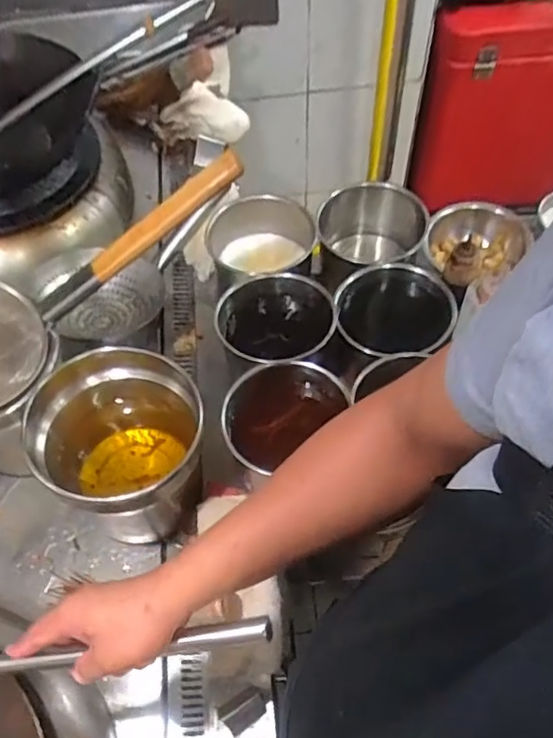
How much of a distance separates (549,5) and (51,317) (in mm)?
1406

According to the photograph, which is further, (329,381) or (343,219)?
(343,219)

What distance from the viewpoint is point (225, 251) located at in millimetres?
1118

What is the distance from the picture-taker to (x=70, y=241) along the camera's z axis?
118.6 cm

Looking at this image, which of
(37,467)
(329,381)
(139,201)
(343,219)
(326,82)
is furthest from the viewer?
(326,82)

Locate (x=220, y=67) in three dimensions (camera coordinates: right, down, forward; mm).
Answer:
(-135, -677, 1613)

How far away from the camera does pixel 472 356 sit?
13.68 inches

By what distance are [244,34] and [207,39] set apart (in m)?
0.11

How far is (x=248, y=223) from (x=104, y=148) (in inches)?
15.82

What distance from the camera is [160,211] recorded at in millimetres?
825

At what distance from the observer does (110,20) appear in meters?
1.56

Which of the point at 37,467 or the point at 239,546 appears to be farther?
the point at 37,467

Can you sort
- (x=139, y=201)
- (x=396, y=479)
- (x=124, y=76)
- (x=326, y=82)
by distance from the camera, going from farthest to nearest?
(x=326, y=82)
(x=124, y=76)
(x=139, y=201)
(x=396, y=479)

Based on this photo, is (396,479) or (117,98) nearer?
(396,479)

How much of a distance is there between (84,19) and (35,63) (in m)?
0.34

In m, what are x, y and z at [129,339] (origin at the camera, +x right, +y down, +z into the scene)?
(-0.258, -0.040, 1.083)

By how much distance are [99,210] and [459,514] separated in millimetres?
1075

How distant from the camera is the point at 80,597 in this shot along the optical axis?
46.8 centimetres

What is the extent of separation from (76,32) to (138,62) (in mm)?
192

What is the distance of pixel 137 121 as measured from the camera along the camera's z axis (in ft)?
4.93

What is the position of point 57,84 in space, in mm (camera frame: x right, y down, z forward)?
(-419, -517, 1295)

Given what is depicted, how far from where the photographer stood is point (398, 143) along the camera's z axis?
1.92 metres

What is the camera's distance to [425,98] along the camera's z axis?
1.77 m
